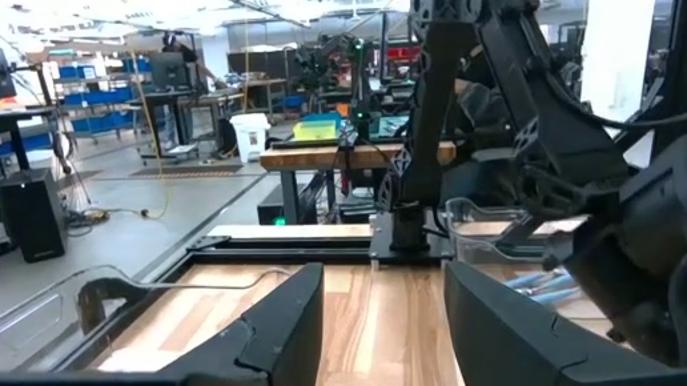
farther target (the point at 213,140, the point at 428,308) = The point at 213,140.
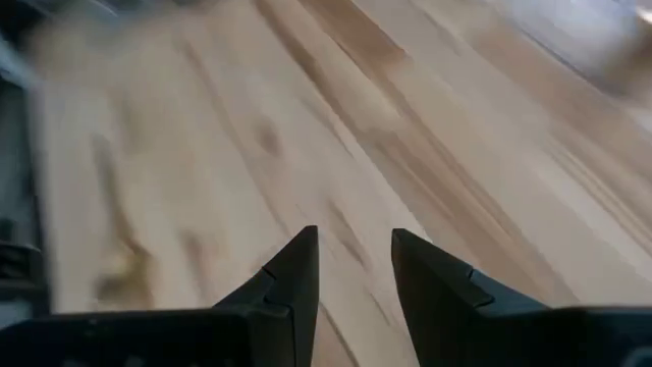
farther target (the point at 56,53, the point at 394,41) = The point at 56,53.
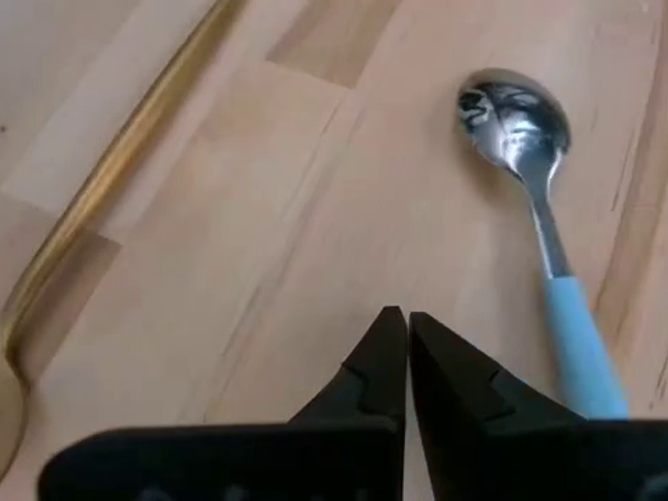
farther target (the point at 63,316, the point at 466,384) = The point at 63,316.
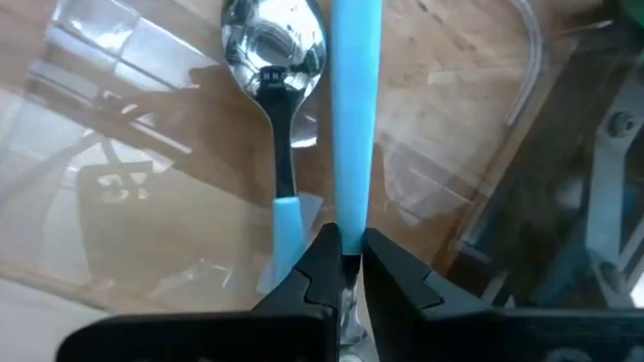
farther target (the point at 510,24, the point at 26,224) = The point at 510,24.
